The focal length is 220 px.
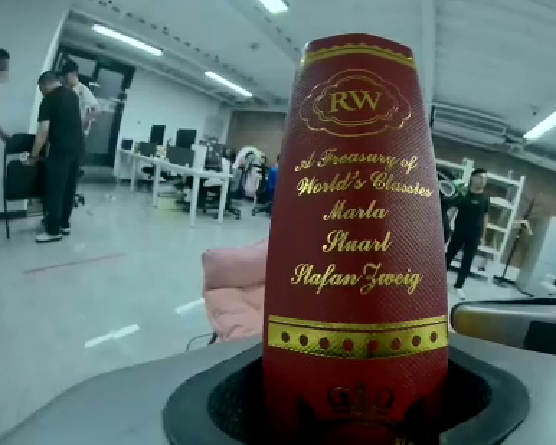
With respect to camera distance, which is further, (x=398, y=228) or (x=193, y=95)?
(x=193, y=95)

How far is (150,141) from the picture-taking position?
3702mm

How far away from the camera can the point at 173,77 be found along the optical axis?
13.697ft

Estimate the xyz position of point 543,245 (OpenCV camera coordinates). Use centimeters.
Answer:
(430.3, 39.1, 188.5)

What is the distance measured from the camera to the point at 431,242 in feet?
0.206

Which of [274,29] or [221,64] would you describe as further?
[221,64]

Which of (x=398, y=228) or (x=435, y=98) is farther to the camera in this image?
(x=435, y=98)

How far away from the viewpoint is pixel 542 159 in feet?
6.541

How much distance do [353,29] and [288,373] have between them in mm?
3155

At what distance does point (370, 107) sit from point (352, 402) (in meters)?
0.108

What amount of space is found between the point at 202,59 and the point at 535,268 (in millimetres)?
7096

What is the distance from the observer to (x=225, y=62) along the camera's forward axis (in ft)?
12.615

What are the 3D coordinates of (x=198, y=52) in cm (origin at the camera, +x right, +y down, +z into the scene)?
(-163.7, -304.8, 352.0)

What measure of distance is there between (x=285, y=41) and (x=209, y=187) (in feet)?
8.219

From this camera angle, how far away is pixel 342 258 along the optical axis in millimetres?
67

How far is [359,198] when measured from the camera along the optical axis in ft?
0.223

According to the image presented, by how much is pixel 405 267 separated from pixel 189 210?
12.584ft

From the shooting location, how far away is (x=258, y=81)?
14.578 ft

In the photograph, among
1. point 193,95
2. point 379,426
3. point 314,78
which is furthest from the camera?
point 193,95

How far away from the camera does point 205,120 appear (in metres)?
5.169

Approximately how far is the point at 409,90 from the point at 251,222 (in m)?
3.691

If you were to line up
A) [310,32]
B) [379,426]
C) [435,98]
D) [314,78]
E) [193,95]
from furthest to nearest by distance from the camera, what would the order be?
[193,95]
[435,98]
[310,32]
[314,78]
[379,426]

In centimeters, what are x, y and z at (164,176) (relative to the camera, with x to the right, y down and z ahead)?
(-197.1, -77.7, 376.2)
